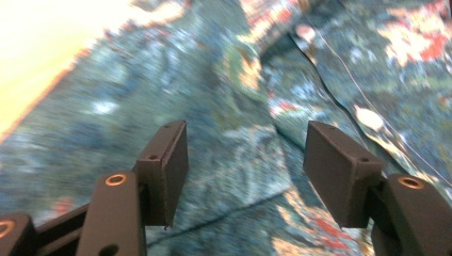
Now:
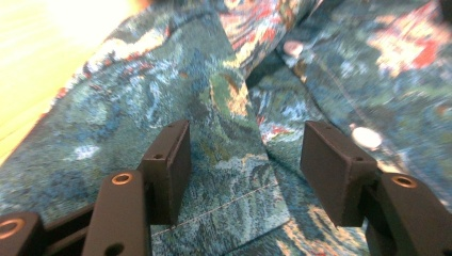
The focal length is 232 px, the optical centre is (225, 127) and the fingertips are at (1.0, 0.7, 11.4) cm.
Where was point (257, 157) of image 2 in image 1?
[265, 129]
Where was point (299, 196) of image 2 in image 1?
[301, 168]
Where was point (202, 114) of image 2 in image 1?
[215, 84]
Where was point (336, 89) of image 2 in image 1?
[345, 73]
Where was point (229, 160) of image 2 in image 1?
[238, 129]
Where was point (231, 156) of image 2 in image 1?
[240, 126]
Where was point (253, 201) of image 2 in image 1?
[257, 168]
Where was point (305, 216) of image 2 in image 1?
[306, 185]
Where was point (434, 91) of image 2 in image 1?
[438, 83]
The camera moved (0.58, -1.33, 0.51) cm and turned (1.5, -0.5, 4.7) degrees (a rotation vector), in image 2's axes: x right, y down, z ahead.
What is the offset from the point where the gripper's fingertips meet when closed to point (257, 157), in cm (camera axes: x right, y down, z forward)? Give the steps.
In image 1: (265, 129)
Lens distortion: small
Corrected for the turn = (265, 129) rotated by (-1.5, 0.5, -4.7) degrees = (267, 132)
Parallax in y = 132 − 157 = -25 px
Pixels from centre = 132 − 127 = 5 px
Depth = (focal length × move down − pixels from centre × move ahead) ÷ parallax = (232 × (-1.33) − 5 × 0.51) ÷ (-25) = (-308.56 − 2.55) ÷ (-25) = -311.11 ÷ (-25) = 12.4 cm
Right of the camera = (x − centre x) × depth ÷ focal length = (257 − 225) × 12.4 ÷ 232 = 1.7 cm
Down from the camera = (y − centre y) × depth ÷ focal length = (157 − 127) × 12.4 ÷ 232 = 1.6 cm
From the fingertips = (right, down, depth) − fingertips = (1.7, 1.6, 12.4) − (1.0, 0.7, 11.4) = (0.7, 0.9, 1.0) cm
Is that point where the fingertips would close? maybe
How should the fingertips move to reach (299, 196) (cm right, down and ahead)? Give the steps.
In image 1: (301, 168)
Lens distortion: small
Corrected for the turn = (301, 168) rotated by (-1.5, 0.5, -4.7) degrees = (307, 168)
Parallax in y = 168 − 196 = -28 px
Pixels from centre = 168 − 127 = 41 px
Depth = (focal length × move down − pixels from centre × move ahead) ÷ parallax = (232 × (-1.33) − 41 × 0.51) ÷ (-28) = (-308.56 − 20.91) ÷ (-28) = -329.47 ÷ (-28) = 11.8 cm
Right of the camera = (x − centre x) × depth ÷ focal length = (299 − 225) × 11.8 ÷ 232 = 3.8 cm
Down from the camera = (y − centre y) × depth ÷ focal length = (196 − 127) × 11.8 ÷ 232 = 3.5 cm
From the fingertips = (right, down, depth) − fingertips = (3.8, 3.5, 11.8) − (1.0, 0.7, 11.4) = (2.8, 2.8, 0.4) cm
Is that point where the fingertips would close? no
